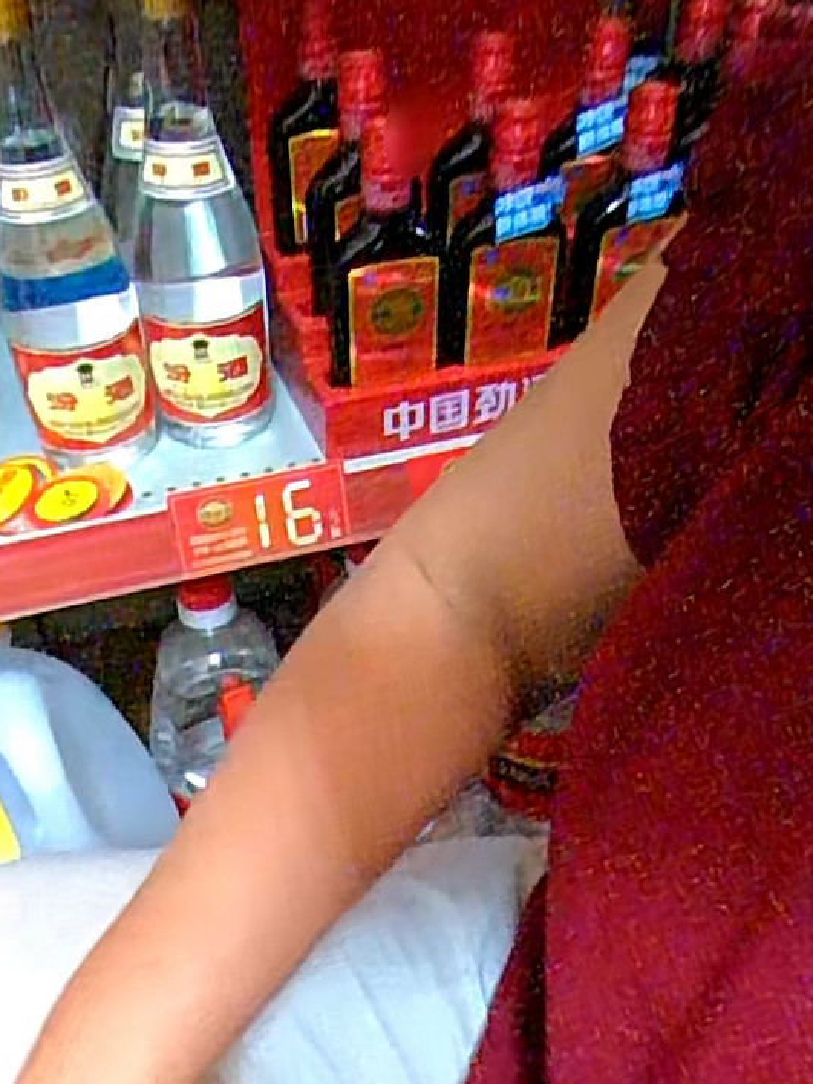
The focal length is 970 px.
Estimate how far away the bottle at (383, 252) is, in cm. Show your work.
Endpoints: (387, 118), (375, 389)
Actual size ≈ 14.8 cm
Size in pixels = √((387 − 375)² + (389 − 118)²) = 271 px
Distance = focal length × actual size / size in pixels = 970 × 14.8 / 271 = 53.0 cm
